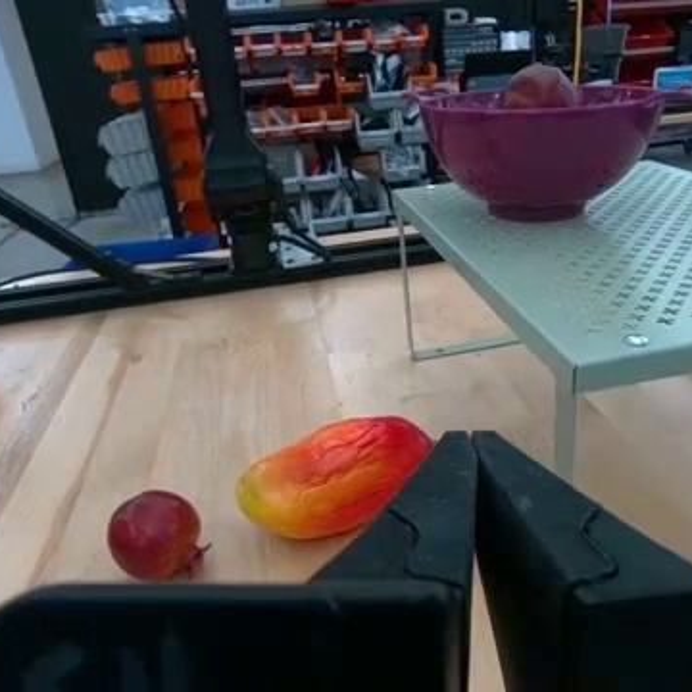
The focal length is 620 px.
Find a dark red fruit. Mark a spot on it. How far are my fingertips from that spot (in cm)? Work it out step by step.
Where the fingertips would meet: at (467, 452), depth ≈ 10.9 cm
Dark red fruit: at (539, 83), depth ≈ 36.5 cm
Forward = object depth - fingertip depth = 36.5 - 10.9 = 25.6 cm
Right of the fingertips ≈ 6.8 cm
Down from the fingertips ≈ -17.4 cm
Straight-line distance = √(forward² + right² + down²) = √(25.6² + 6.8² + (-17.4)²) = 31.7 cm
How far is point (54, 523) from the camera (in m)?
0.40
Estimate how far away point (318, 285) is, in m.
0.77
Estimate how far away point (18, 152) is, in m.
4.83
